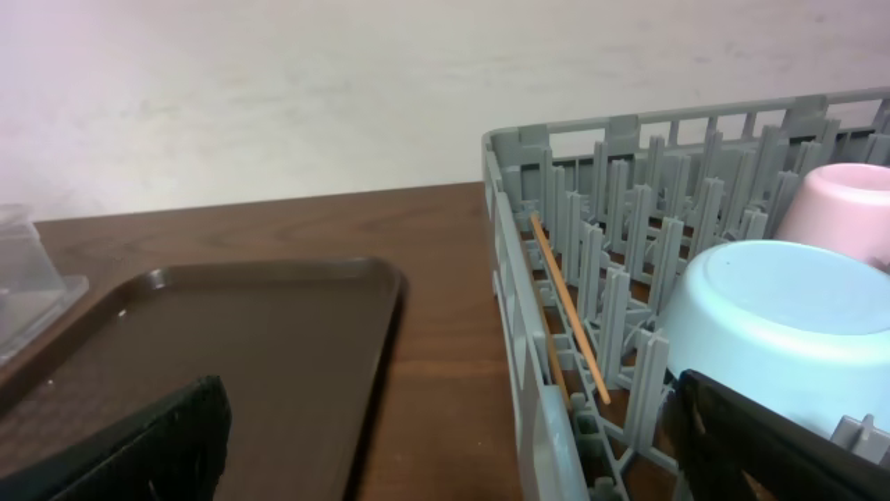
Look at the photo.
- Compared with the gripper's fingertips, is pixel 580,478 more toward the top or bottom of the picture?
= bottom
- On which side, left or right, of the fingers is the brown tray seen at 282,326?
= left
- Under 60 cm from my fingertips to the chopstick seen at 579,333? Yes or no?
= yes
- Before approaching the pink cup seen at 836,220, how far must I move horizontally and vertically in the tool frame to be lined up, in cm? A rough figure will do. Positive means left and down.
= -24, 3
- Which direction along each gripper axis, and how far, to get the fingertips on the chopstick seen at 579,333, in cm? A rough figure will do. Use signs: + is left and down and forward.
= -10, 12, 19
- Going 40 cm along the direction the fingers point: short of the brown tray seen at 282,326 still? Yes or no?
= no
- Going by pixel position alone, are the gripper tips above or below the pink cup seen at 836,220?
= below
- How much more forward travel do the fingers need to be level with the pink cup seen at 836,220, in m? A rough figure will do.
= 0.18
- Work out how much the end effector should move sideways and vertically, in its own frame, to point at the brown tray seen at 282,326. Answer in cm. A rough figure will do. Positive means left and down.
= 14, 15
